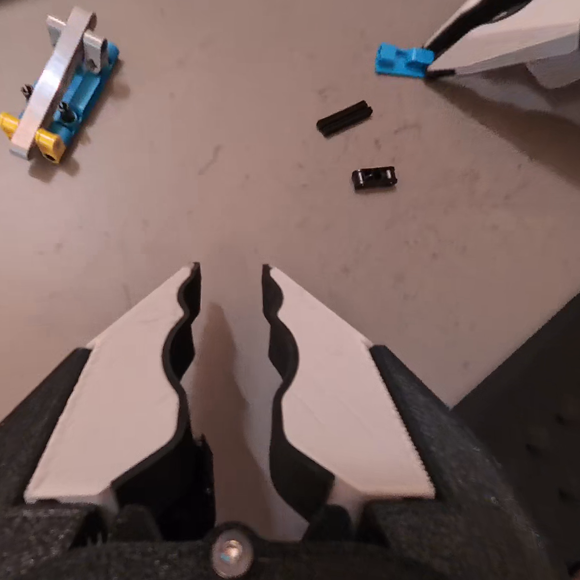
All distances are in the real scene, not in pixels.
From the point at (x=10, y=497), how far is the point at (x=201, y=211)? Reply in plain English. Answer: Taking depth into account, the point at (x=10, y=497) and the point at (x=201, y=211) are 146mm apart.
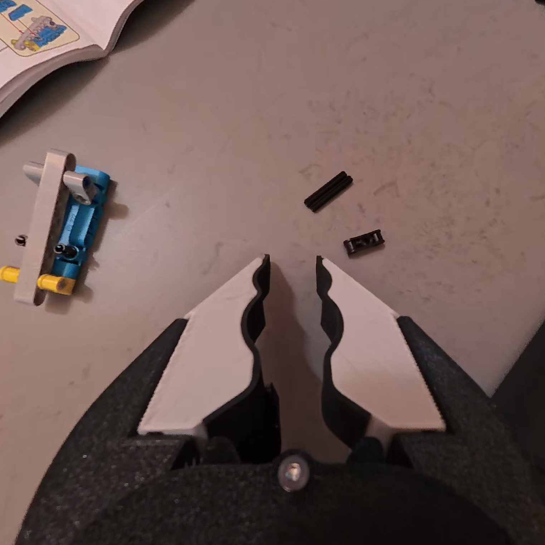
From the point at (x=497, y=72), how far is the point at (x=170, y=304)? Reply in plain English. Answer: Taking depth into account, the point at (x=497, y=72) and the point at (x=170, y=304) are 264mm apart.
